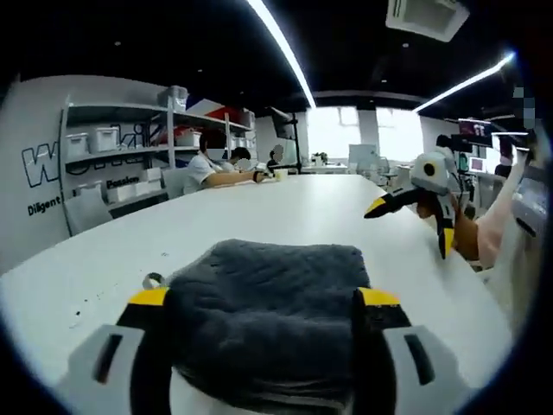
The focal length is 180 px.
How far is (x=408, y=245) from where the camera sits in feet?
0.918

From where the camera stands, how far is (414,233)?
326mm

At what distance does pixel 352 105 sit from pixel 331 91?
2.925 feet

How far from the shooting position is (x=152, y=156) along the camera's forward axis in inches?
84.26

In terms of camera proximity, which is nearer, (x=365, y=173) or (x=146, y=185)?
(x=146, y=185)

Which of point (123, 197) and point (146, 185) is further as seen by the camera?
point (146, 185)

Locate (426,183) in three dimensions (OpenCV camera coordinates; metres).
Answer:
(0.262, -0.043, 0.229)

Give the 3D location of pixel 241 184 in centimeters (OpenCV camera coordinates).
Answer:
(-25.8, -19.0, 142.5)

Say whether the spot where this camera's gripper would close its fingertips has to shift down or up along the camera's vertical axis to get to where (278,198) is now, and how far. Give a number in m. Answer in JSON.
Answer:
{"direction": "up", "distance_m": 0.094}

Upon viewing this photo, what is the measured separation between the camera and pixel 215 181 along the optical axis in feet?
4.457

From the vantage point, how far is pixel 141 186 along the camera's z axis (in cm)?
170.9

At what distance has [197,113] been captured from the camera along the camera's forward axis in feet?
10.541

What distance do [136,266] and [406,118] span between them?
699.0 cm

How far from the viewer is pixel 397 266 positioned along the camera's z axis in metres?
0.229

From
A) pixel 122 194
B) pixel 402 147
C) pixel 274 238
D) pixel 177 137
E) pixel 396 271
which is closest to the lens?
pixel 396 271

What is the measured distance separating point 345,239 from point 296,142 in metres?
1.861

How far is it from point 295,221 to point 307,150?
5674 millimetres

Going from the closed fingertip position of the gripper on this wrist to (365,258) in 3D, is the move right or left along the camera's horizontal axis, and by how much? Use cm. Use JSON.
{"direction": "right", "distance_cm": 15.8}

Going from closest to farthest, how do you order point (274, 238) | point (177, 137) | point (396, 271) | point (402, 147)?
point (396, 271) → point (274, 238) → point (177, 137) → point (402, 147)

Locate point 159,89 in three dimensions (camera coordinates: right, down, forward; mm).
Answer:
(-1936, -2011, 2125)

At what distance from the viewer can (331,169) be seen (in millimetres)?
3240

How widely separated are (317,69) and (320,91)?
4.785ft

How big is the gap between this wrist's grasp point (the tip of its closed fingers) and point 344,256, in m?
0.089

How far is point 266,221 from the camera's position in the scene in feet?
1.667

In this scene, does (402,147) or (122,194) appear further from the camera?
(402,147)

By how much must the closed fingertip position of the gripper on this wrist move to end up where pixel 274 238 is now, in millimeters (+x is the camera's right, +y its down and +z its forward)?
(3, 15, 272)

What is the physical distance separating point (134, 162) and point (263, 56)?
2882 mm
